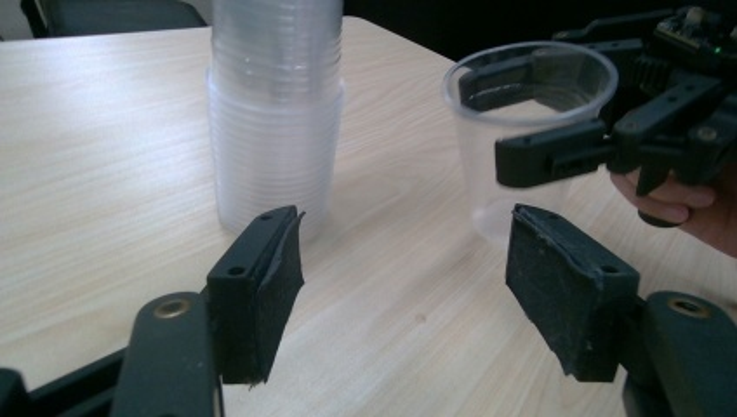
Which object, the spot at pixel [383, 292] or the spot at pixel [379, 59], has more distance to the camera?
The spot at pixel [379, 59]

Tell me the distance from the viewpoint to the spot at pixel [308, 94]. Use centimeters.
17.5 centimetres

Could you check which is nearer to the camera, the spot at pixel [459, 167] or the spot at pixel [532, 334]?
The spot at pixel [532, 334]

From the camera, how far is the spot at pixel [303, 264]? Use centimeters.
22.3 centimetres

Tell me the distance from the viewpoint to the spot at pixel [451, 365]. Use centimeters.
19.2 centimetres

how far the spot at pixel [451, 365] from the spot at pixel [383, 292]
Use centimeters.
5.3 centimetres

